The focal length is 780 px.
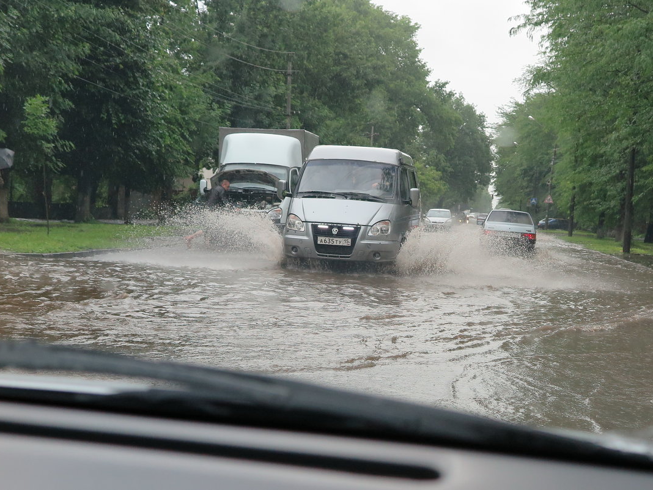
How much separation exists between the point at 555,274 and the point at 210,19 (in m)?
32.0

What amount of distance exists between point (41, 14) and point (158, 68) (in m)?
7.22

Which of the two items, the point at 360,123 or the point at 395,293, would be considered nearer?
the point at 395,293

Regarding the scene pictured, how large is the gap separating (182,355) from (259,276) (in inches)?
262

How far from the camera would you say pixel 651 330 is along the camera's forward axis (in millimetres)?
9296

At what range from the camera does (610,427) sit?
193 inches

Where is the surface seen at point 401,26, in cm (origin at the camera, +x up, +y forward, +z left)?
(2064, 7376, -708)

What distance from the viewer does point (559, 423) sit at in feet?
16.2

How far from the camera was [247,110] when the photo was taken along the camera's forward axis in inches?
1788

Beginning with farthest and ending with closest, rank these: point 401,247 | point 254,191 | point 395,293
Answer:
point 254,191, point 401,247, point 395,293

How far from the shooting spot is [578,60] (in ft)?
70.9

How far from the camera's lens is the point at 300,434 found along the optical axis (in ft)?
4.21

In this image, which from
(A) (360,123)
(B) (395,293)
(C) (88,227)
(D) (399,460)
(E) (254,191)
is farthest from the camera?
(A) (360,123)

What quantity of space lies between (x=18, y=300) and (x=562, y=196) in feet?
148

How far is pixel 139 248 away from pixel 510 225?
12513 mm

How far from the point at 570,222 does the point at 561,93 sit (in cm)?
2838

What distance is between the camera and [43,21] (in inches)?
890

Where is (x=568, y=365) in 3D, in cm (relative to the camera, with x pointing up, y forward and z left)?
(-106, 688, -213)

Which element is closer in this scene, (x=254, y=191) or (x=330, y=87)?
(x=254, y=191)

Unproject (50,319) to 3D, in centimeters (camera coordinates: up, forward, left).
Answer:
(-77, 801, 286)

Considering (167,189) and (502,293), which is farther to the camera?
(167,189)

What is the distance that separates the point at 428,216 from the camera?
47304mm

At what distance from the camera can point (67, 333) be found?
24.0 feet
